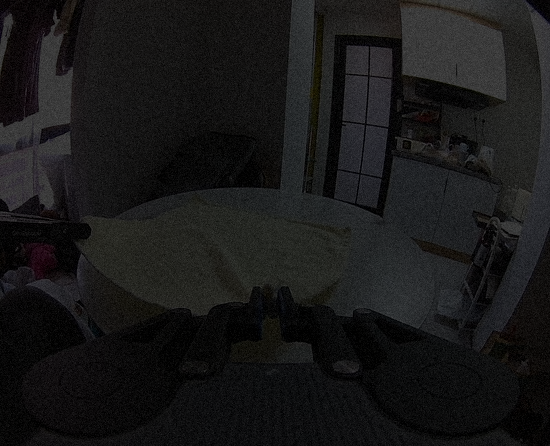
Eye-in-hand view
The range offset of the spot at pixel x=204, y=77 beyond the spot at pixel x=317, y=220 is 57.5 centimetres.
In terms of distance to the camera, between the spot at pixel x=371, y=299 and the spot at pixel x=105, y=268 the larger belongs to the spot at pixel x=371, y=299.
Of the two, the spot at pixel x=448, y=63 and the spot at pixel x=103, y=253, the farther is the spot at pixel x=448, y=63.
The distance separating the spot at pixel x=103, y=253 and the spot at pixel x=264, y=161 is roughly 90.4 centimetres.
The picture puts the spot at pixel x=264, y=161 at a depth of 105.6 centimetres.
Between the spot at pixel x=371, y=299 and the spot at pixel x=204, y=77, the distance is 123.4 centimetres.
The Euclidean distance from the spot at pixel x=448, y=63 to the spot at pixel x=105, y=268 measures 239.0 centimetres.
